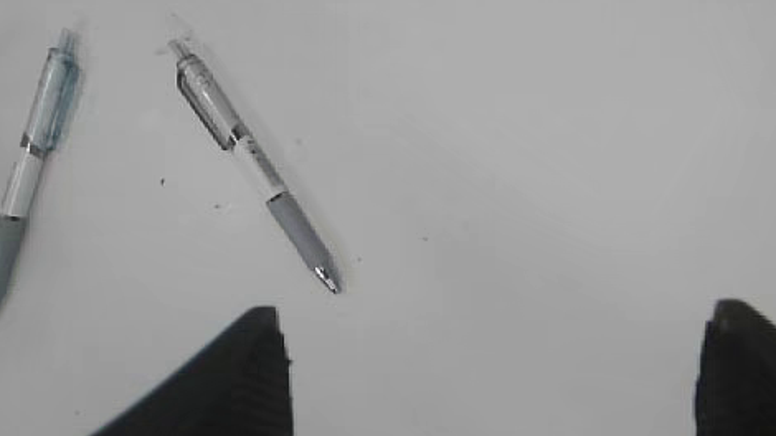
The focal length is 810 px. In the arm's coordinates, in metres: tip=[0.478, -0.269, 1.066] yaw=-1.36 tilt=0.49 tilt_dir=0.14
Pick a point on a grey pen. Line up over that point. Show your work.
Grey pen: pixel (195, 81)
Going straight down, the gripper lands at: (459, 243)
Gap right in the image ≈ -0.129 m
Gap up in the image ≈ 0.082 m
Image right, in the arm's axes = (cos(yaw), sin(yaw)) = (cos(-1.36), sin(-1.36)) = (0.209, -0.978)
Image up, in the arm's axes = (-sin(yaw), cos(yaw)) = (0.978, 0.209)
Move = gap right · image right + gap up · image up = -0.129 · (0.209, -0.978) + 0.082 · (0.978, 0.209) = (0.053, 0.143) m
Goal = tip + move = (0.478, -0.269) + (0.053, 0.143) = (0.531, -0.126) m
Distance to move = √(0.053² + 0.143²) = 0.153 m
Lined up already (within 0.02 m)? 0.153 ≥ 0.02, so no
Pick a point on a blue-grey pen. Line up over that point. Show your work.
Blue-grey pen: pixel (53, 98)
Going straight down, the gripper lands at: (459, 243)
Gap right in the image ≈ -0.198 m
Gap up in the image ≈ 0.074 m
Image right, in the arm's axes = (cos(yaw), sin(yaw)) = (cos(-1.36), sin(-1.36)) = (0.209, -0.978)
Image up, in the arm's axes = (-sin(yaw), cos(yaw)) = (0.978, 0.209)
Move = gap right · image right + gap up · image up = -0.198 · (0.209, -0.978) + 0.074 · (0.978, 0.209) = (0.031, 0.209) m
Goal = tip + move = (0.478, -0.269) + (0.031, 0.209) = (0.509, -0.060) m
Distance to move = √(0.031² + 0.209²) = 0.211 m
Lined up already (within 0.02 m)? 0.211 ≥ 0.02, so no
